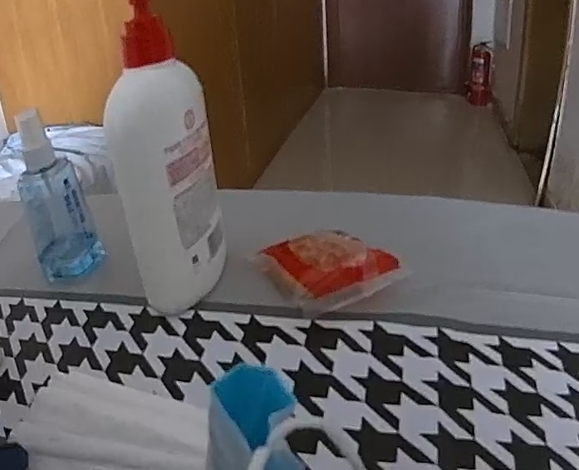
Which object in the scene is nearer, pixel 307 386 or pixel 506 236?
pixel 307 386

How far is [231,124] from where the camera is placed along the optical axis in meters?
1.929

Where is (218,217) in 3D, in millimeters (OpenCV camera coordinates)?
(-45, -11, 320)

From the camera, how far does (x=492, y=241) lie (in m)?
0.354

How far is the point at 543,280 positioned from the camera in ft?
1.014

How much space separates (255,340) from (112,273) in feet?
0.445

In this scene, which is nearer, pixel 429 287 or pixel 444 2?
pixel 429 287

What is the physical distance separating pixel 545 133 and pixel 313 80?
1.554 m

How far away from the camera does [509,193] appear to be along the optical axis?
211.4cm

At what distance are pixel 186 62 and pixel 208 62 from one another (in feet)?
0.570

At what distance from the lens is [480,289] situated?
30.5 cm

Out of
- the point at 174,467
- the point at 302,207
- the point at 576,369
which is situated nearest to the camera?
the point at 174,467

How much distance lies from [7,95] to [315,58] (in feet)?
7.614

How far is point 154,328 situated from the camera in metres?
0.295

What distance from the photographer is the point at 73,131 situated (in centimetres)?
139.8

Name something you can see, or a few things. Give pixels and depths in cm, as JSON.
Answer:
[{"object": "white pump bottle", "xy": [165, 188], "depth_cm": 26.7}, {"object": "blue spray bottle", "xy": [57, 222], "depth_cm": 33.4}, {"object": "red snack packet", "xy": [327, 263], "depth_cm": 29.8}]

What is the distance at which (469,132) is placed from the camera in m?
2.826

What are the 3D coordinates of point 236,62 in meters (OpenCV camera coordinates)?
(-0.210, -0.687, 1.929)
